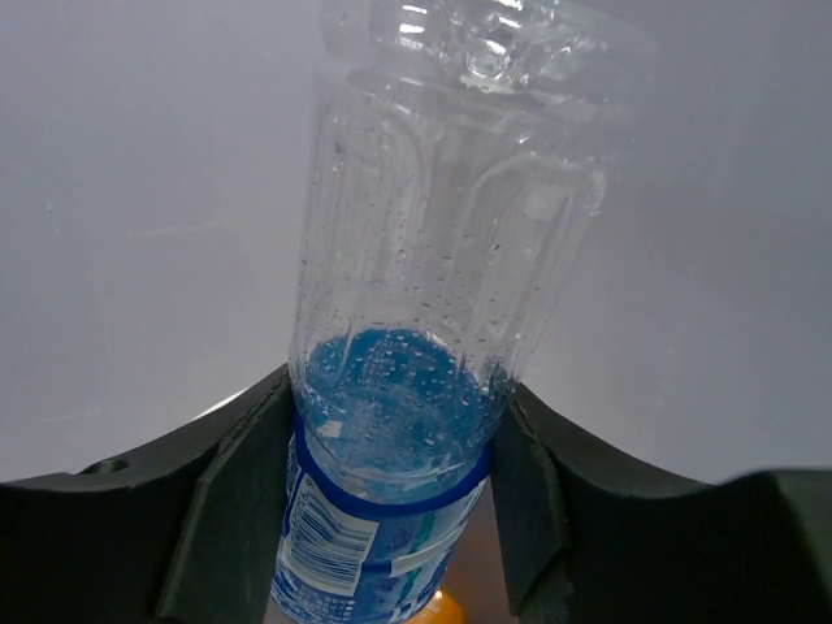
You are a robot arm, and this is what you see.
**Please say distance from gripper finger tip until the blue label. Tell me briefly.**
Estimated at 5.0 cm.

